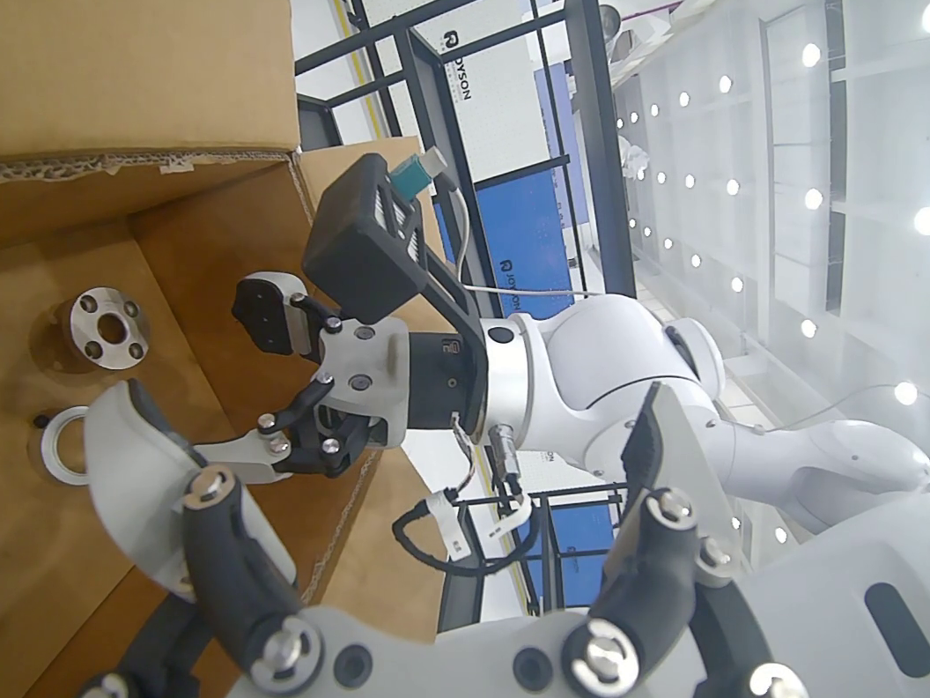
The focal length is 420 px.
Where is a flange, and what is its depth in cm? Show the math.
Pixel: (100, 329)
Edge pixels: (94, 287), (115, 371)
Apparent size = √((115 - 94)² + (371 - 287)²) = 87 px
True size ≈ 5.6 cm
Depth = focal length · true size / apparent size = 420 · 5.6 / 87 = 27.0 cm
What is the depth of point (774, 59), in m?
3.996
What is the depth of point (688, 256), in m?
5.743
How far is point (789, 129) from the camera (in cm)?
407.5
